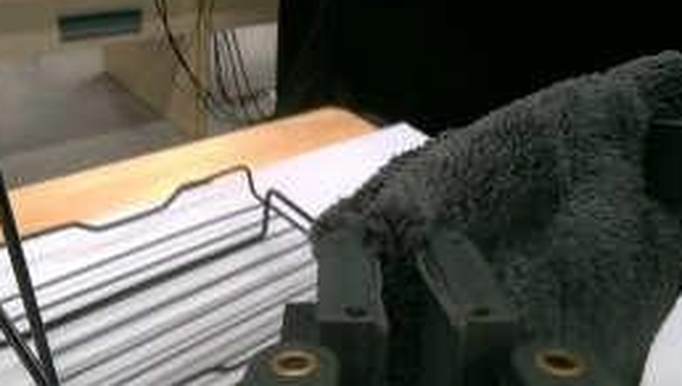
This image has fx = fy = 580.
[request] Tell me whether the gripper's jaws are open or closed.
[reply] The gripper's jaws are open, with a gap between them.
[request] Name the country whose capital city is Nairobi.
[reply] Nairobi is the capital of Kenya.
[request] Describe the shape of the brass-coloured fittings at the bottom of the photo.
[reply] Round, like rings
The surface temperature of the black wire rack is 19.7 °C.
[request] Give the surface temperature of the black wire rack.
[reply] The black wire rack's surface temperature is 19.7 °C.
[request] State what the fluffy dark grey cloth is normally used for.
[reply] A cloth like that is normally used for drying or wiping things.
[request] Which one's further back, the fluffy towel at pixel (548, 202) or the spot at pixel (25, 233)?
[reply] the spot at pixel (25, 233)
